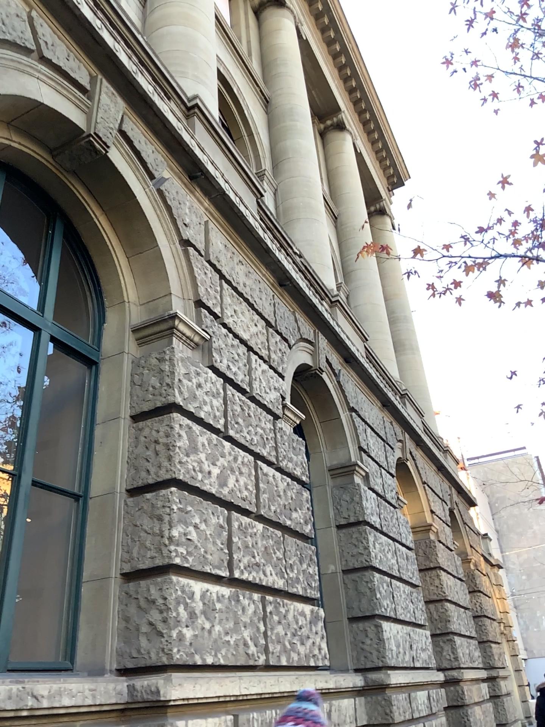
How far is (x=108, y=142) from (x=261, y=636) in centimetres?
353

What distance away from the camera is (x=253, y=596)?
4.15 meters

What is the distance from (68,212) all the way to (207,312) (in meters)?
1.26

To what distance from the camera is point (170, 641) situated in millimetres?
3324

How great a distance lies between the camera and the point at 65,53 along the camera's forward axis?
3.88 meters

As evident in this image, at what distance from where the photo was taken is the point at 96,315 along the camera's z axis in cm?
450

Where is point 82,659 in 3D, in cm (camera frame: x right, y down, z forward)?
(-106, 170, 338)

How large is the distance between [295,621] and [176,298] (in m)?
2.64

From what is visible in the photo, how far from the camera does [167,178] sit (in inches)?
189

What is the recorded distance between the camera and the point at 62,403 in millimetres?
4594

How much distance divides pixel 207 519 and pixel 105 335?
150cm

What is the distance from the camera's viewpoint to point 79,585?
3.59 metres

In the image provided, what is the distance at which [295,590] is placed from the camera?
4.84 m

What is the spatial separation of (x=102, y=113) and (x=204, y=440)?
2.35m

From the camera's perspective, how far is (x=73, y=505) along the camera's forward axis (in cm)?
405

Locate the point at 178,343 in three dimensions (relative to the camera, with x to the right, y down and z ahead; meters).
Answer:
(-0.66, -0.09, 4.34)

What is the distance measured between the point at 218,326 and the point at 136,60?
209 cm

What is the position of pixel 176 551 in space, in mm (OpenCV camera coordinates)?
(-565, 1155, 3574)
